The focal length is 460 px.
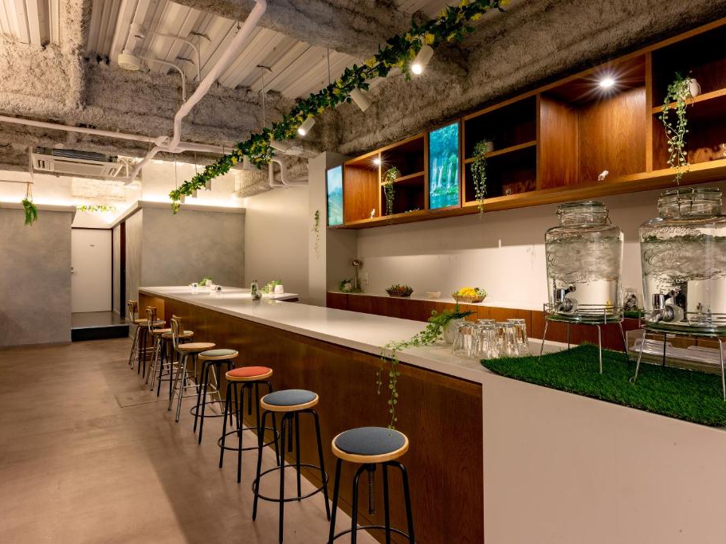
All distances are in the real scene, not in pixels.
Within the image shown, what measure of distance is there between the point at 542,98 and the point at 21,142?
597cm

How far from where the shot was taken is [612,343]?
3.04 m

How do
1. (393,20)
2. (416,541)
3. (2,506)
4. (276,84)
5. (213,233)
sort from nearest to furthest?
(416,541) < (2,506) < (393,20) < (276,84) < (213,233)

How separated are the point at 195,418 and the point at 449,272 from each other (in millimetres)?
2932

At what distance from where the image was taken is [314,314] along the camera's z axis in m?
3.57

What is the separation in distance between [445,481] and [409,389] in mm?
389

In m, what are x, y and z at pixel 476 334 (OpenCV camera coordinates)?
(0.45, 0.25, 1.81)

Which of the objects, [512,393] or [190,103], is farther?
[190,103]

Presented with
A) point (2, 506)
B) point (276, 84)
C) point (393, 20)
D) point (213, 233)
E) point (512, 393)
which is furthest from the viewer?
point (213, 233)

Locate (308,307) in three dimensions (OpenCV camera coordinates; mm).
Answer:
(-485, 320, 4106)

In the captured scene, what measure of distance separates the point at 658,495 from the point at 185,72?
5343mm

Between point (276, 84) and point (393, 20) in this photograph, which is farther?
point (276, 84)

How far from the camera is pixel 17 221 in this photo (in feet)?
27.7

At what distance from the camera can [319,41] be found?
10.8 ft

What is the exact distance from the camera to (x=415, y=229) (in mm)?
5590

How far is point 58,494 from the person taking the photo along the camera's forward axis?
282 centimetres

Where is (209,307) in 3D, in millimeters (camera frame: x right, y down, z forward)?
(-1512, 355, 4586)

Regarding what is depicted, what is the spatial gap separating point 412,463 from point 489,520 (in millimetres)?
516

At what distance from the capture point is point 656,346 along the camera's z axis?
1.54m

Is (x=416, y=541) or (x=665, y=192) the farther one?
(x=416, y=541)

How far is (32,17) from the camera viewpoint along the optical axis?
3.81 m

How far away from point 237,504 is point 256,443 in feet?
2.99

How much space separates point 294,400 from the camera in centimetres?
224
